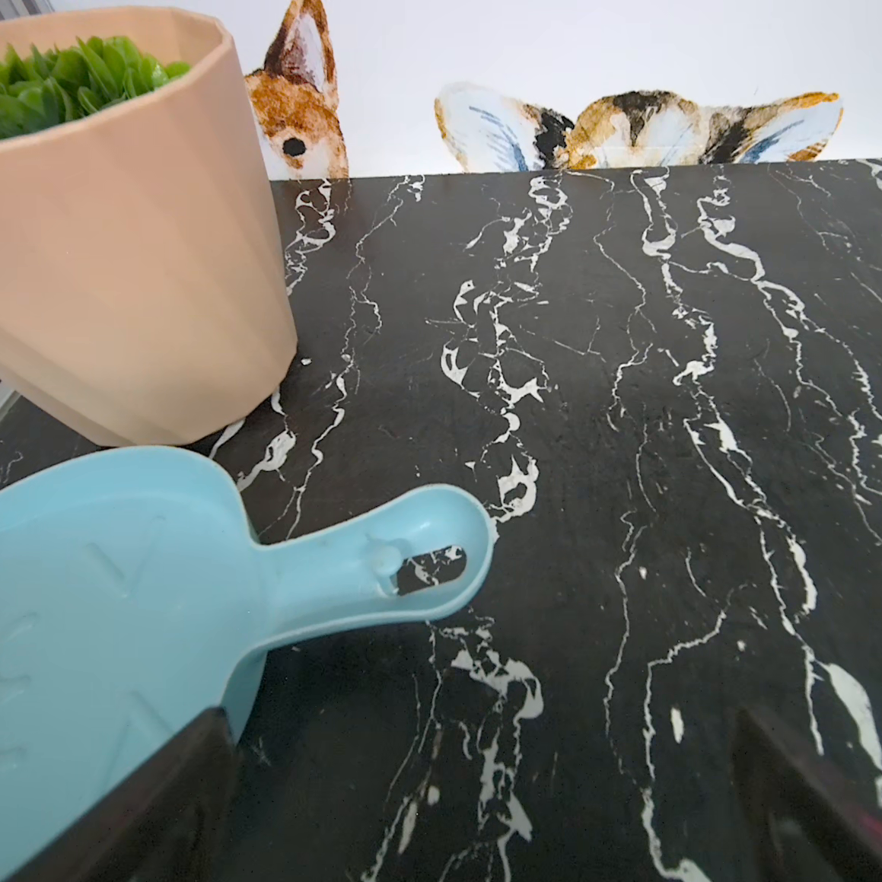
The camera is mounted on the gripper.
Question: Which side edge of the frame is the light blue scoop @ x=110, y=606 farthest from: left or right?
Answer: Right

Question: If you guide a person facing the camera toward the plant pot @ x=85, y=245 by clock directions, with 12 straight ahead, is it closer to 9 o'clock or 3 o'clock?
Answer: 3 o'clock

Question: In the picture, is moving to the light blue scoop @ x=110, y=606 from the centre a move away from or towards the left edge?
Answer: Towards

